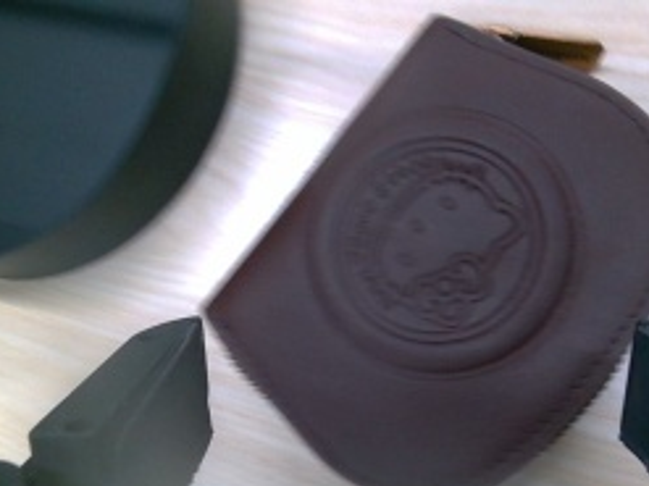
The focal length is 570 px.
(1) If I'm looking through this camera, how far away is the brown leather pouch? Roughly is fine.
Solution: The camera is 5 inches from the brown leather pouch.
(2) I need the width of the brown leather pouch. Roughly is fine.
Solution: roughly 4 inches
